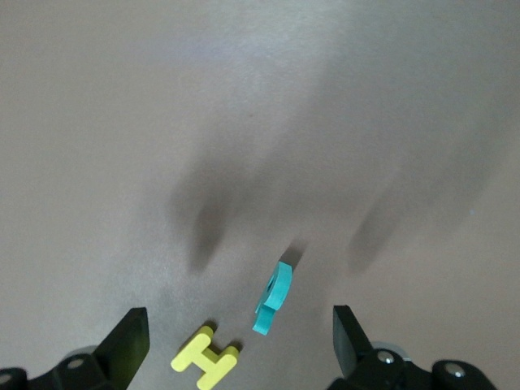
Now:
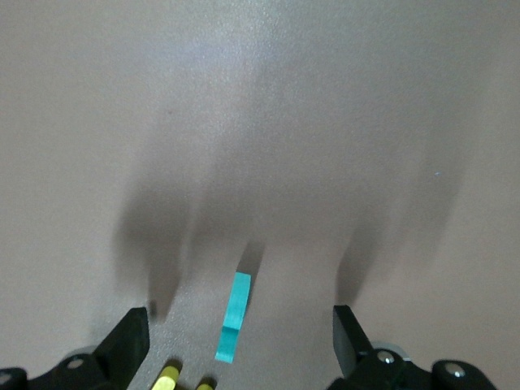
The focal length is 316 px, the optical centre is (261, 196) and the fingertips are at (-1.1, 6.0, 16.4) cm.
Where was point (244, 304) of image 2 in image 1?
[285, 291]
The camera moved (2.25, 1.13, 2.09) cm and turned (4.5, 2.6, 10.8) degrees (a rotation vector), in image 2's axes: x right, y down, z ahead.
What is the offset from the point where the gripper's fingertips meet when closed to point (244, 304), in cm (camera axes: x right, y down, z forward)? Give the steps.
Match in image 1: (285, 291)
Lens distortion: small
With the camera's turn undone = (285, 291) rotated by (-4.5, -2.6, -10.8) degrees = (291, 313)
Shift in x = 291 - 244 = 47 px
Pixels from centre = 291 - 261 = 30 px
Depth = (focal length · move right - pixels from centre · move ahead) / shift = (316 · 2.25 - 30 · 2.09) / 47 = (711 - 62.7) / 47 = 648.3 / 47 = 13.8 cm
Right of the camera = (x - centre x) · depth / focal length = (244 - 261) · 13.8 / 316 = -0.7 cm
Down from the camera = (y - centre y) · depth / focal length = (304 - 196) · 13.8 / 316 = 4.7 cm
From the fingertips = (right, down, depth) - fingertips = (-0.7, 4.7, 13.8) - (-1.1, 6.0, 16.4) = (0.4, -1.3, -2.6) cm
Between the fingers? maybe
